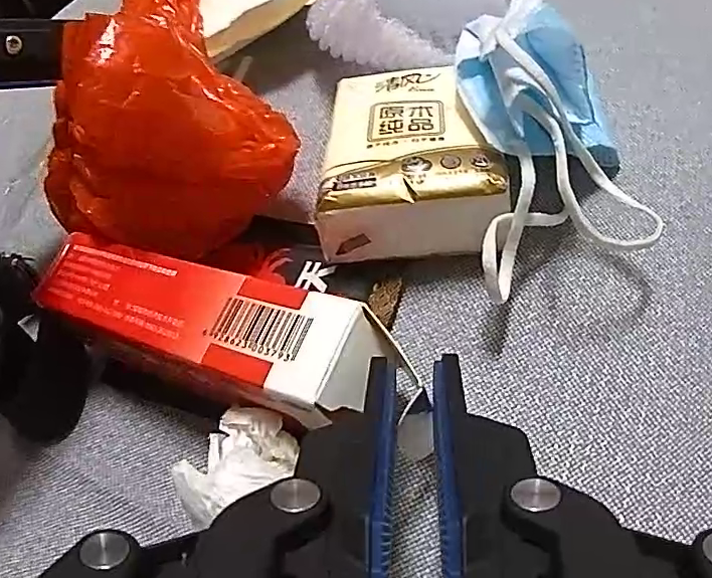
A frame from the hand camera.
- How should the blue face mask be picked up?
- Grip it gently by its ear loops so the blue part stays clean and doesn't get crushed.
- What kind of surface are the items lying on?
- A grey woven fabric surface
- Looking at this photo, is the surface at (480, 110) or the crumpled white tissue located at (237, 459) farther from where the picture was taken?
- the surface at (480, 110)
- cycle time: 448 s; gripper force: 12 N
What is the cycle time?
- The cycle time is 448 s.
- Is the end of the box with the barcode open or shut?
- The end of the box nearest the gripper looks open, with a flap sticking out.
